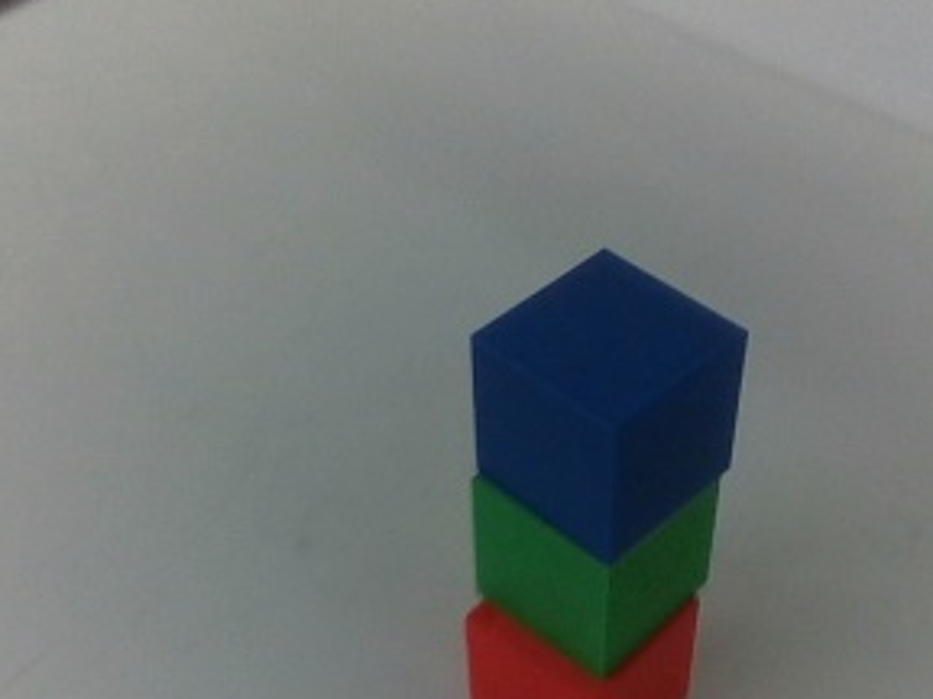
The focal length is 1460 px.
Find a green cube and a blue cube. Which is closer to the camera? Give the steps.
Green cube: pixel (587, 603), depth ≈ 38.8 cm
Blue cube: pixel (607, 360), depth ≈ 35.0 cm
Comparison: 35.0 < 38.8
Answer: blue cube
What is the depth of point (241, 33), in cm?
73.5
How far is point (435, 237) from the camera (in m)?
0.626
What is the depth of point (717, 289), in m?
0.602
